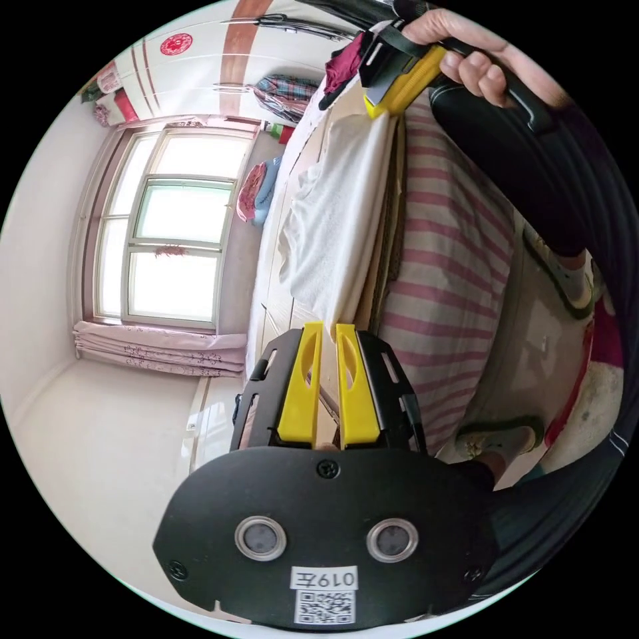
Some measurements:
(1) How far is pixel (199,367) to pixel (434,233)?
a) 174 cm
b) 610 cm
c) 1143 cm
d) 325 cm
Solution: d)
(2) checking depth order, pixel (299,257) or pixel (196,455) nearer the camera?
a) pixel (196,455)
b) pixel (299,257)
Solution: b)
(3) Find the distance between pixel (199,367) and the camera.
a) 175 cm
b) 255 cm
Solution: b)
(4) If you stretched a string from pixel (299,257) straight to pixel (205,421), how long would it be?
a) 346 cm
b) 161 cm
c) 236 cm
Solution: c)
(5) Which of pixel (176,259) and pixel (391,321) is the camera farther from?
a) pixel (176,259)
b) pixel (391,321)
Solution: a)
